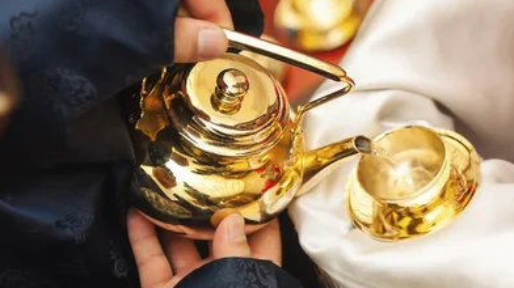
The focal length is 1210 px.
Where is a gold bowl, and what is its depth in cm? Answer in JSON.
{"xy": [412, 182], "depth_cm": 90.6}
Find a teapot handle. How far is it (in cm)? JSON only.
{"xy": [295, 62], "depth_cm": 83.2}
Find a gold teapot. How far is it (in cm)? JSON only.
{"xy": [228, 139], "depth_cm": 84.8}
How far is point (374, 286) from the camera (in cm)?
88.7
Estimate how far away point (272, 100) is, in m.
0.863
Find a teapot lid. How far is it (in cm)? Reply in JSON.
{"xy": [231, 106], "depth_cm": 84.2}
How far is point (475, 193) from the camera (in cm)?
88.9
